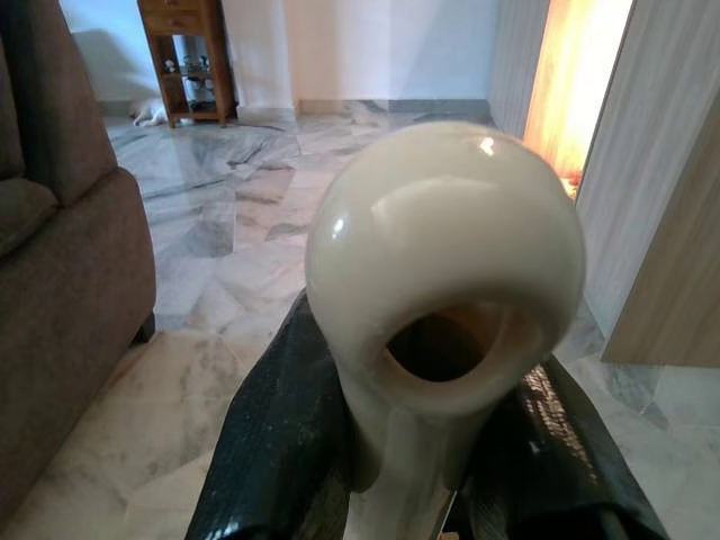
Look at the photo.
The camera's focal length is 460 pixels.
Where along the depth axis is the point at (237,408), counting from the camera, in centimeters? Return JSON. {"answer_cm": 6.3}
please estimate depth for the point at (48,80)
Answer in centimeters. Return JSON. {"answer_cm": 78.8}
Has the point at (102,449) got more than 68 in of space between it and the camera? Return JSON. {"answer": false}
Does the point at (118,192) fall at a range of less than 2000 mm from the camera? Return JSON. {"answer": true}
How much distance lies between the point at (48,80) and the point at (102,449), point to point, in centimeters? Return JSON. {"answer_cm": 69.6}
